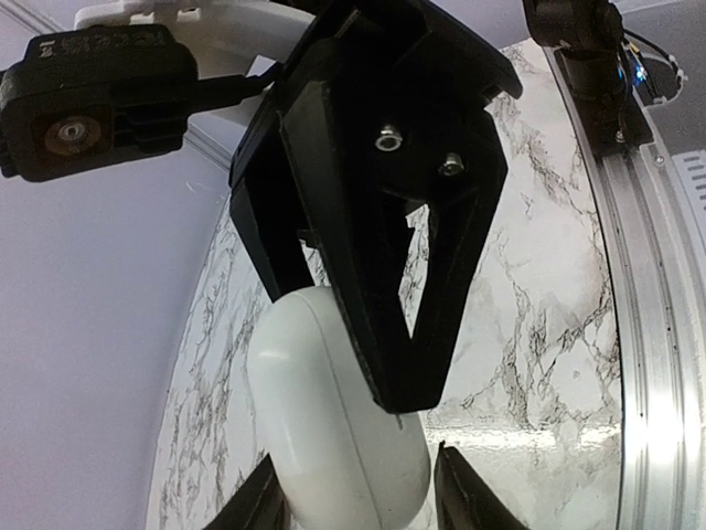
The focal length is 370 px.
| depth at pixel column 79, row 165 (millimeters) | 80 |
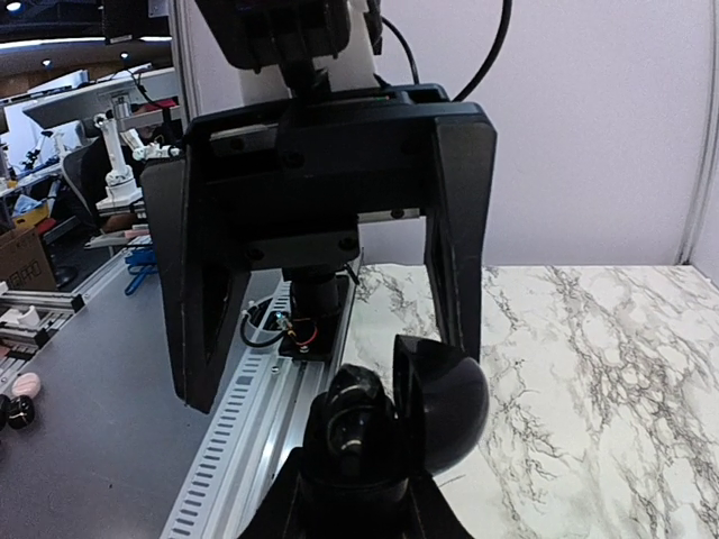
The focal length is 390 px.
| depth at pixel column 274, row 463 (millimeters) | 336 |
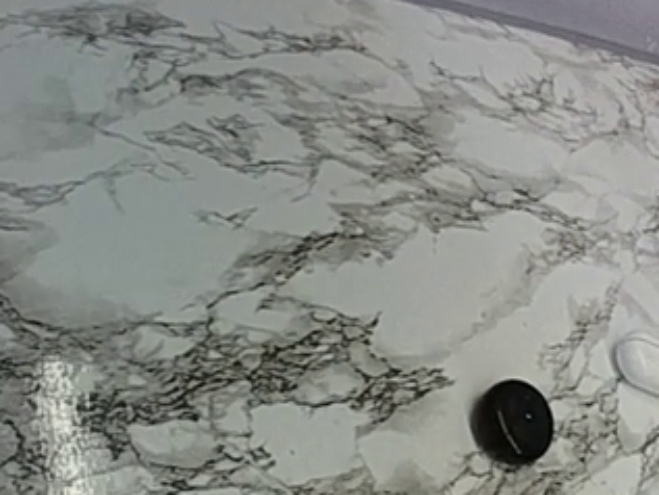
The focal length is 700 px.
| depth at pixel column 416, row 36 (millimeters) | 549 |
